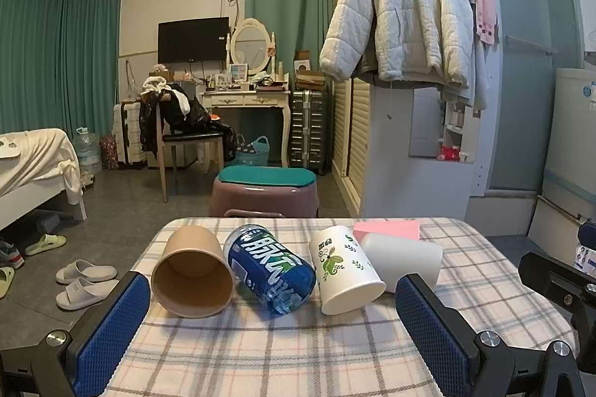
From the camera's view, which side of the blue printed cup located at 270,268 should you push, right or left, to slide it away from the plain white cup located at 403,261?
right
If x were measured leftward from the right edge, which of the brown paper cup located at 193,270 and the image centre would have the higher x, the centre or the object?
the object
If a finger tracing straight across the picture must touch the plain white cup located at 403,261 before the brown paper cup located at 193,270, does it start from the right or left?
right
